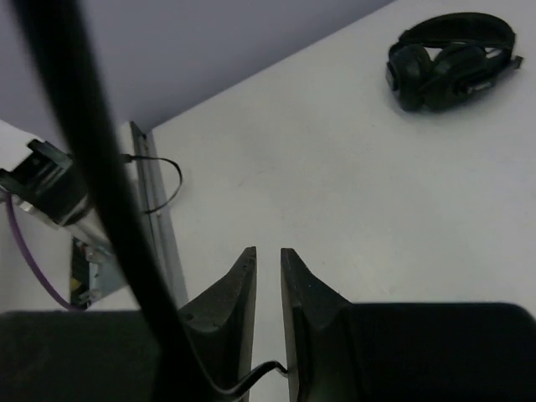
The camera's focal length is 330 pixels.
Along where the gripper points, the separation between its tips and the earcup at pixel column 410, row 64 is 331 mm.
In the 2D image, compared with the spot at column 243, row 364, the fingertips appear higher.
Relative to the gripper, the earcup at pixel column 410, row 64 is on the right.
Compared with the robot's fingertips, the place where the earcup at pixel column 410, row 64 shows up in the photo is higher.
